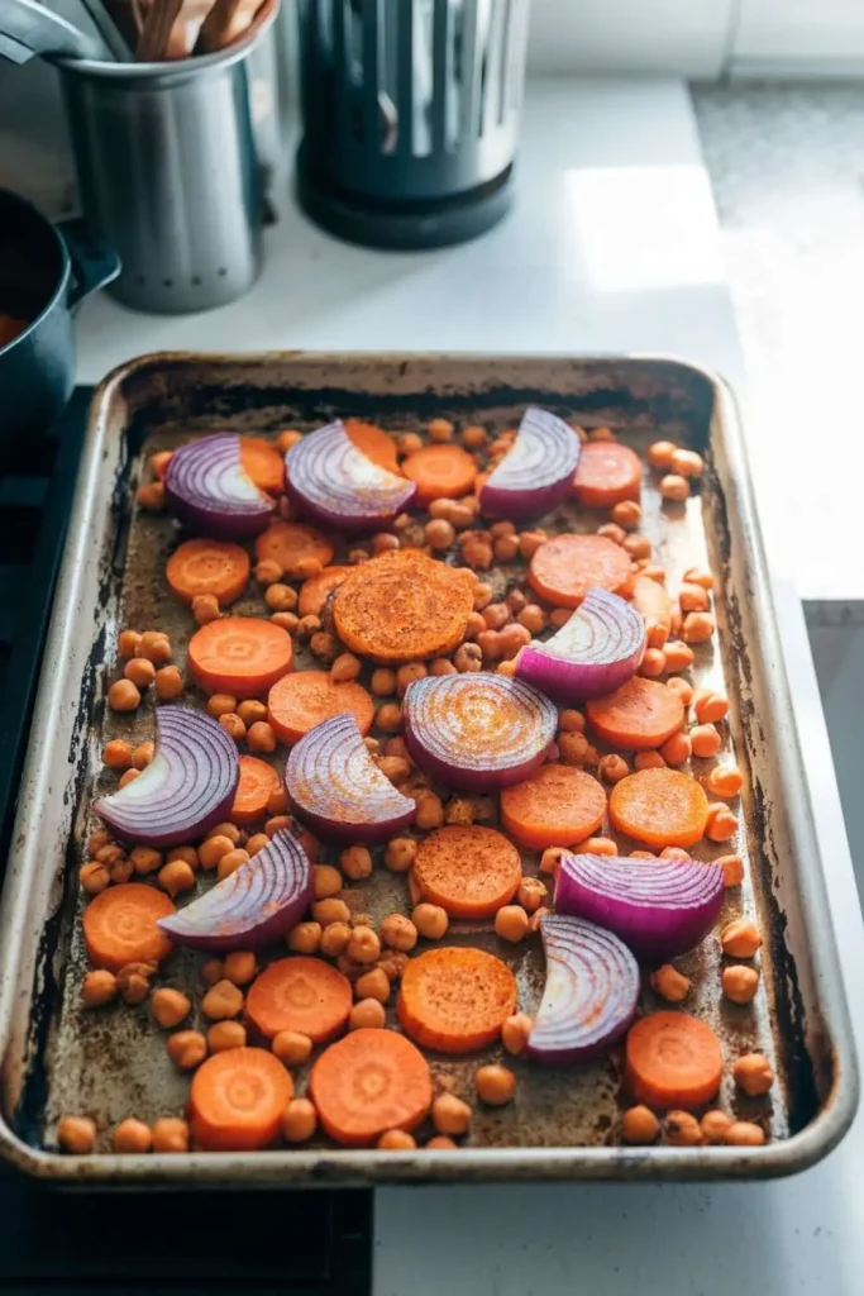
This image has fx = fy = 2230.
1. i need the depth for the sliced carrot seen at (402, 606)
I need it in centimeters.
117.8
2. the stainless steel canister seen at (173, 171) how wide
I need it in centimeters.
14.0
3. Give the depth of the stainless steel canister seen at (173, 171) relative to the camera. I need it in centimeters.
125.5
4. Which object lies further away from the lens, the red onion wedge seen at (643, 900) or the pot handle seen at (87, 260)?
pot handle
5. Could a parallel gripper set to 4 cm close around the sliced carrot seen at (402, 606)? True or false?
false
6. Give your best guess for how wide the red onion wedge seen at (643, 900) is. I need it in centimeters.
4.4
